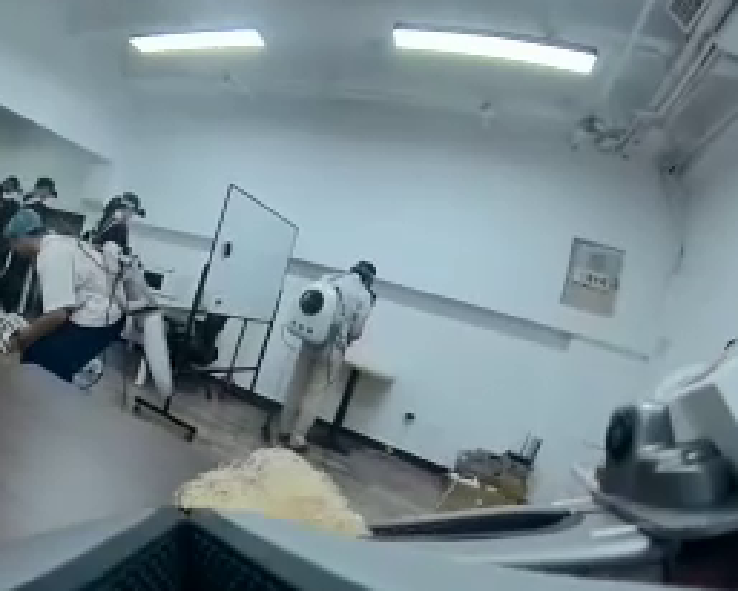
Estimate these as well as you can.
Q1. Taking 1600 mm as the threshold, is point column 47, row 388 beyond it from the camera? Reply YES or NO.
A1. NO

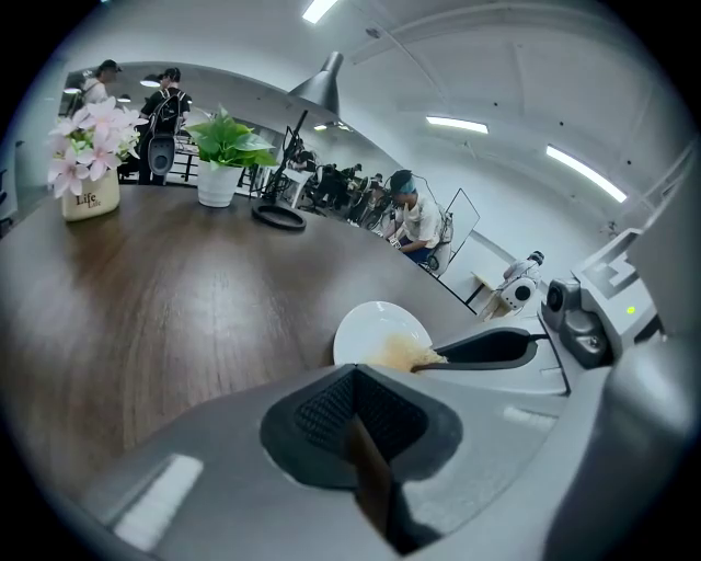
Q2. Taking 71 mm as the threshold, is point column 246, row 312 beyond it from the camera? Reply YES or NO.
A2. YES

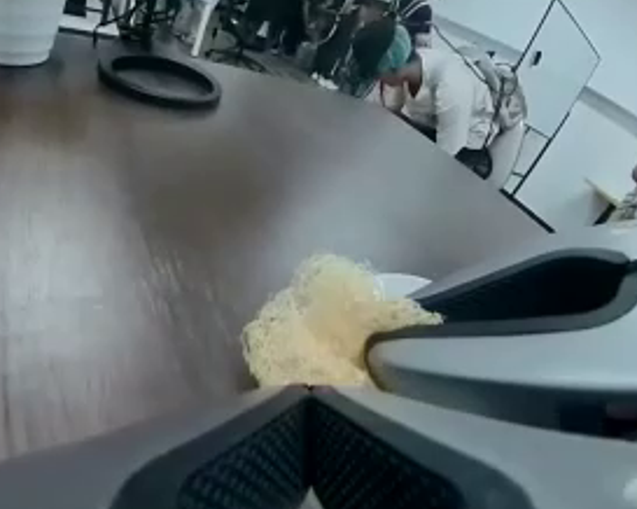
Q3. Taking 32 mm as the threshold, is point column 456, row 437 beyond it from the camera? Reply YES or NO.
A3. YES

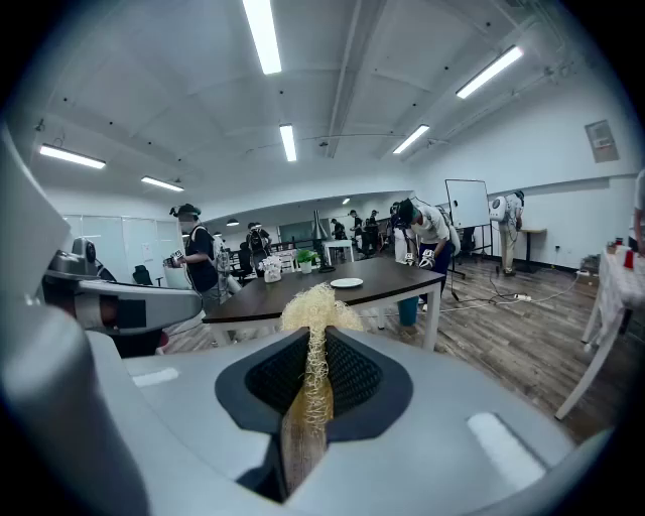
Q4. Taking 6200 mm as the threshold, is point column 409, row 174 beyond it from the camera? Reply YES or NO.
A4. NO

